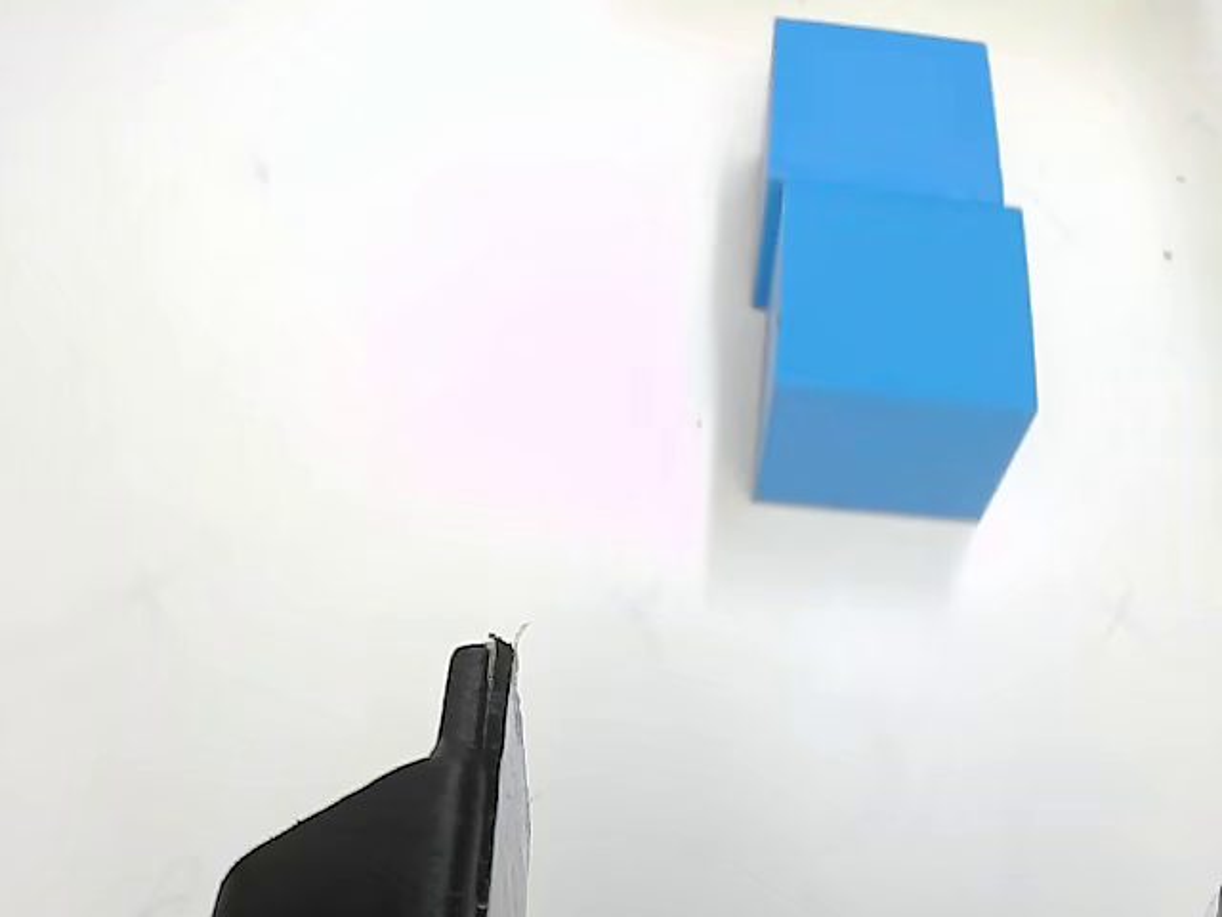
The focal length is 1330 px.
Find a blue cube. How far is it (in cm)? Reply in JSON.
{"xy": [902, 354], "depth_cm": 24.4}
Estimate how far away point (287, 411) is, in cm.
29.7
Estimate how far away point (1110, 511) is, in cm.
28.7
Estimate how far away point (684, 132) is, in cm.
33.7
